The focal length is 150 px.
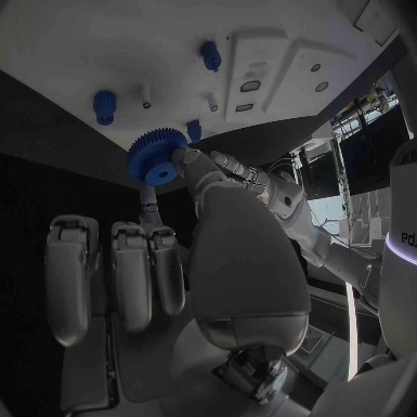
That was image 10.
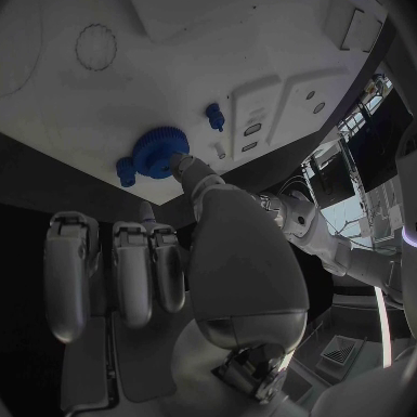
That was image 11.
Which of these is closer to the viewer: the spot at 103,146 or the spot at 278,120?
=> spot at 103,146
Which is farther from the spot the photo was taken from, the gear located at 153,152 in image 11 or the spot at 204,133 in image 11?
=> spot at 204,133 in image 11
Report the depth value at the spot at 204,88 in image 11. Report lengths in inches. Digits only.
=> 4.0
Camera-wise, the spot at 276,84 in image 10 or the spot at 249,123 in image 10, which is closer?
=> spot at 276,84 in image 10
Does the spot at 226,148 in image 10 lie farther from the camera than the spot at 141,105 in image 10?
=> Yep
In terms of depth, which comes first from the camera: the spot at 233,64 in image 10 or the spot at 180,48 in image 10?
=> spot at 180,48 in image 10
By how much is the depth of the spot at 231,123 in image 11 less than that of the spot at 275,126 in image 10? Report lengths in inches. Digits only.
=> 5.0
